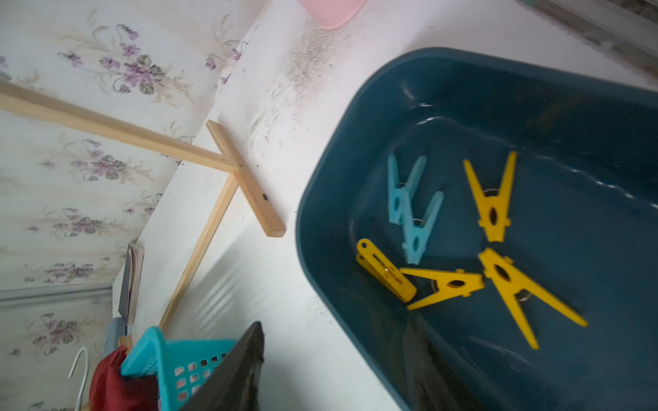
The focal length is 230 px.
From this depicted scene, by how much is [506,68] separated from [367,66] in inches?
6.28

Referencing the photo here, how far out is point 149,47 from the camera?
405 mm

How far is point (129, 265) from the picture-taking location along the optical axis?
25.66 inches

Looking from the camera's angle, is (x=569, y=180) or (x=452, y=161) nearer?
(x=569, y=180)

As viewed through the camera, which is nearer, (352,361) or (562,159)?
(562,159)

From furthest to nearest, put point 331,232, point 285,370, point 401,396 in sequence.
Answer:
point 285,370 → point 331,232 → point 401,396

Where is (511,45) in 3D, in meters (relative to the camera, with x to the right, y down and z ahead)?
(0.130, -0.107, 0.166)

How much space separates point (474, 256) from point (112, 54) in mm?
594

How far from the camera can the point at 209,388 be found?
0.218 feet

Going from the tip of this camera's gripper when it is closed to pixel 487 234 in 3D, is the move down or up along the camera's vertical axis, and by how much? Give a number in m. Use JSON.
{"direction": "up", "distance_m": 0.032}

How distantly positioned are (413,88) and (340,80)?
123 mm

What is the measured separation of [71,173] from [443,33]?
2.391 ft

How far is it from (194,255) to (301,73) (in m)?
0.341

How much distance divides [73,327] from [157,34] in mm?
870

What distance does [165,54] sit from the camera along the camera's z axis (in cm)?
42.2

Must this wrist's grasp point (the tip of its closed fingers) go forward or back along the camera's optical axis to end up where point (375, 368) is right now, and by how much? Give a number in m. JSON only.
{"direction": "forward", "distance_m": 0.035}

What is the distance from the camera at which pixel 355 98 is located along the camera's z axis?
16.7 cm

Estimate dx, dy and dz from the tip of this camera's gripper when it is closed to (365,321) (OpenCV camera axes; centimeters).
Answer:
(2.2, 2.2, 6.0)

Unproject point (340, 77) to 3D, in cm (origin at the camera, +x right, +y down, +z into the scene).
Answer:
(1.1, -13.6, 26.7)

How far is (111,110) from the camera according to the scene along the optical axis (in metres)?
0.448

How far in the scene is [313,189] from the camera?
18.3cm

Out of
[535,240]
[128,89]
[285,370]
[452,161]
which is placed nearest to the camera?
[535,240]

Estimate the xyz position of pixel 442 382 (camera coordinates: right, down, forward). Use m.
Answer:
(0.032, 0.048, 0.067)

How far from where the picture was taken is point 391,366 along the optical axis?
0.439 ft

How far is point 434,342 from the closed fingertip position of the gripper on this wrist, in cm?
11.2

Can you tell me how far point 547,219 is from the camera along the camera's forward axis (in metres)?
0.142
